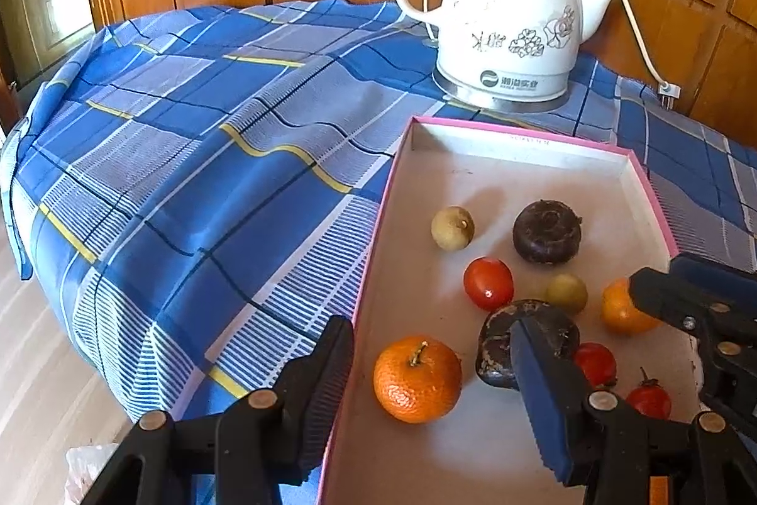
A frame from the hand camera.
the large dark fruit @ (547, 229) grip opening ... 4.3 cm
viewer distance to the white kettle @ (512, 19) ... 30.8 cm
